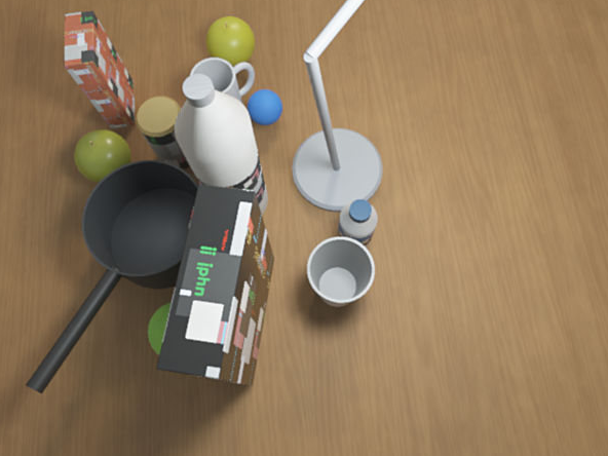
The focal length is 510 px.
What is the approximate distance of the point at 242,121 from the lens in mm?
578

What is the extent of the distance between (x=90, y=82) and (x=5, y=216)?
26.4cm

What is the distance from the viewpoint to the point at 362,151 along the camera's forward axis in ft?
2.672

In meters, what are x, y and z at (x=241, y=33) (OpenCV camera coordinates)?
(-0.101, -0.315, 0.830)

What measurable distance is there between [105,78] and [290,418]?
21.52 inches

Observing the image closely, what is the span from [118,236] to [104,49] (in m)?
0.278

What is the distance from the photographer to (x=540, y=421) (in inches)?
27.61

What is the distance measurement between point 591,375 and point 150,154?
2.419 ft

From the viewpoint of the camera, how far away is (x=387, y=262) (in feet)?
2.544

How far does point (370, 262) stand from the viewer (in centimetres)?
67.0

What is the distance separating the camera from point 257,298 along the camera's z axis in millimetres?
649

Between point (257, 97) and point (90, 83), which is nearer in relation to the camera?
point (90, 83)

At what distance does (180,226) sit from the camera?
0.796 meters

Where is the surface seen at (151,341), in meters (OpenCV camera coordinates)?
(-0.204, 0.152, 0.688)

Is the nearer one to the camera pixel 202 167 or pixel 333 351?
pixel 202 167

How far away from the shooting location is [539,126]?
0.842m

